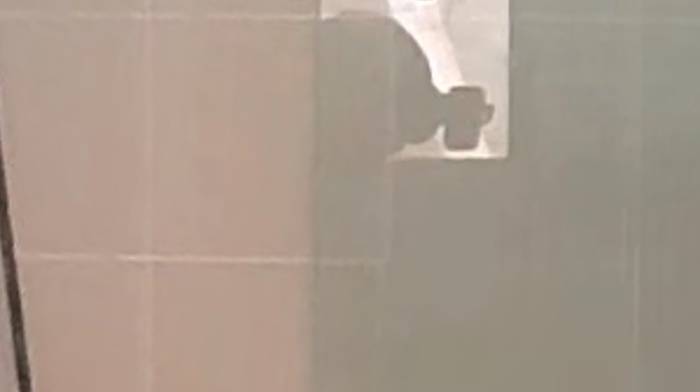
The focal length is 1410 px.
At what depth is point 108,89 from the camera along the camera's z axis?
5.834ft

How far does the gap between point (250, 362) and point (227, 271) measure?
12.4cm

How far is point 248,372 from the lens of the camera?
182.9 cm

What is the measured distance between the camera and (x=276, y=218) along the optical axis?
5.935 ft

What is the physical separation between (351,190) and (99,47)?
1.269 ft

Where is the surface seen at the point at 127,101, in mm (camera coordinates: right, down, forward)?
(-281, -120, 1793)

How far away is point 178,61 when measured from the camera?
180.0 centimetres

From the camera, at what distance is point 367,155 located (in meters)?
1.903

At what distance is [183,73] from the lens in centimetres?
180.1

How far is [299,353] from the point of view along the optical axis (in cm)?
182.2

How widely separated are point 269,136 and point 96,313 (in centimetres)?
31.6

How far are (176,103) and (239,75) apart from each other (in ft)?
0.288

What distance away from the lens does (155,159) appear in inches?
71.29

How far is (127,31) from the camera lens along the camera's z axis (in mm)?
1764

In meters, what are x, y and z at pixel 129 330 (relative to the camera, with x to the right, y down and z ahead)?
(-0.282, 0.172, 1.827)

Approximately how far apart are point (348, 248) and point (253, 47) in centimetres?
29.2

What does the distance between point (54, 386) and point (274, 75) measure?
0.486 meters

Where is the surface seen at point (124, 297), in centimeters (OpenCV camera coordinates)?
(-28.7, 12.9, 182.2)
